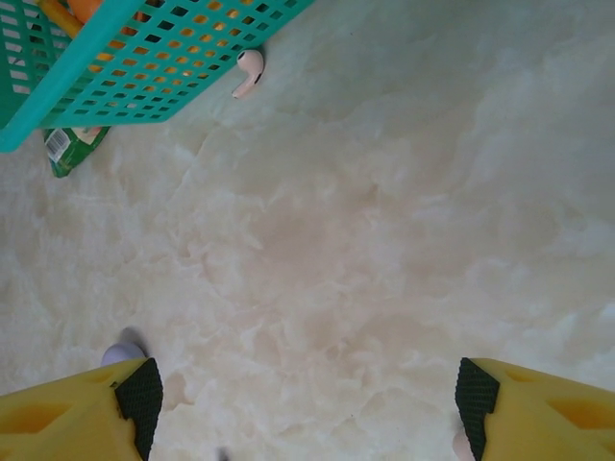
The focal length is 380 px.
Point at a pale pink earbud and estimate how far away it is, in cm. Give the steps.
Position in the image: (250, 69)
Edge pixels: (247, 91), (253, 49)
Size in pixels = sqrt((253 - 247)**2 + (91 - 49)**2) = 42 px
Real size ~ 2.6 cm
Depth = focal length * real size / size in pixels = 380 * 2.6 / 42 = 23.5 cm
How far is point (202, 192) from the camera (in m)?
0.274
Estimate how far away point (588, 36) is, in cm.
15.1
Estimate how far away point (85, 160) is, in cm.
36.5
